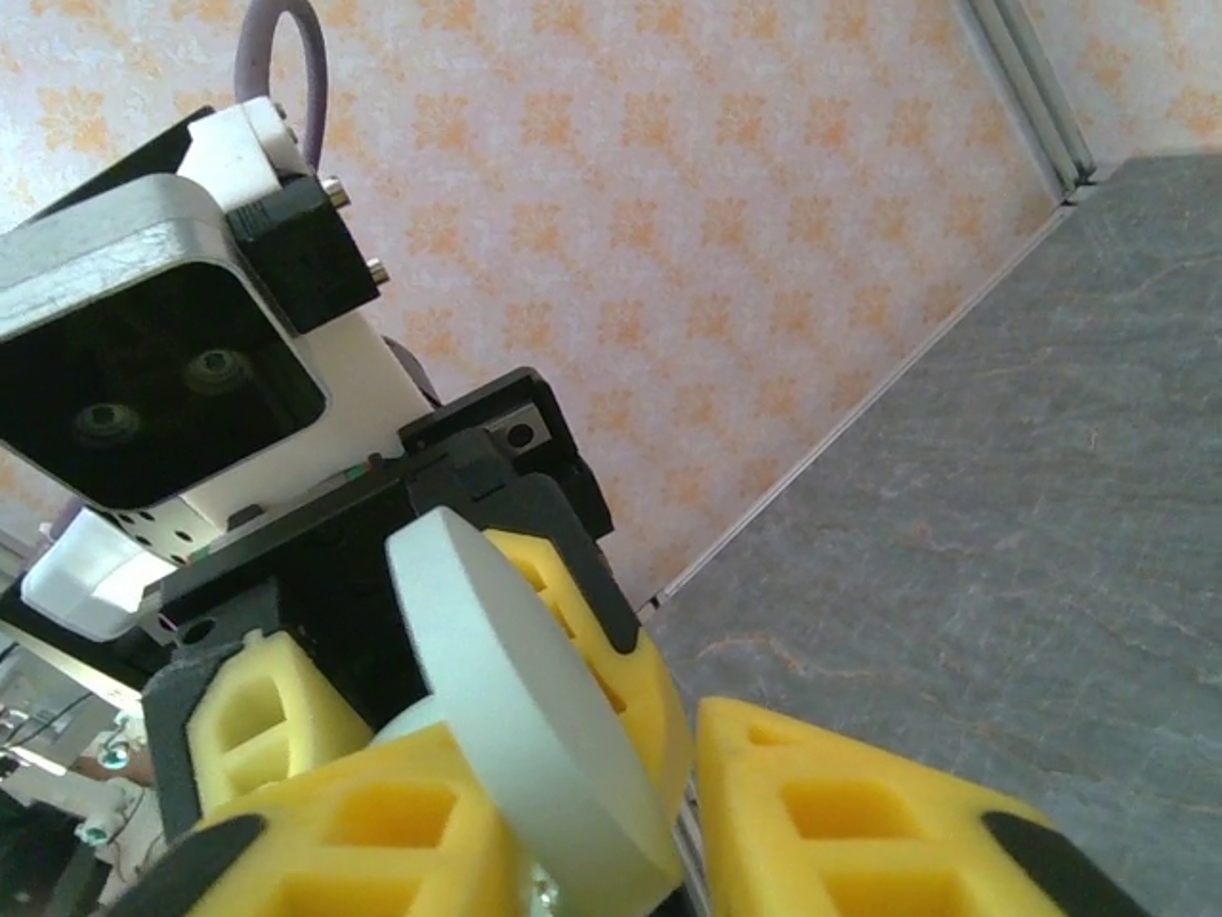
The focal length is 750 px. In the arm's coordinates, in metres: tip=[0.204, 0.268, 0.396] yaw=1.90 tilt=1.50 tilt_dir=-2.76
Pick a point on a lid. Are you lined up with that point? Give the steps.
Lid: pixel (516, 705)
Spot straight below the gripper: (621, 733)
Gap right in the image ~ 0.007 m, after correcting for the viewing angle (in raw pixels, the point is left of the landing spot)
Gap up in the image ~ -0.015 m, after correcting for the viewing angle (in raw pixels, the point is above the landing spot)
Image right, in the arm's axes = (cos(yaw), sin(yaw)) = (cos(1.90), sin(1.90)) = (-0.323, 0.946)
Image up, in the arm's axes = (-sin(yaw), cos(yaw)) = (-0.946, -0.323)
Move = gap right * image right + gap up * image up = 0.007 * (-0.323, 0.946) + (-0.015) * (-0.946, -0.323) = (0.012, 0.011) m
New position = tip + move = (0.204, 0.268) + (0.012, 0.011) = (0.216, 0.279) m
Length of the move = sqrt(0.012**2 + 0.011**2) = 0.016 m
Lined up (within 0.02 m)? 0.016 < 0.02, so yes
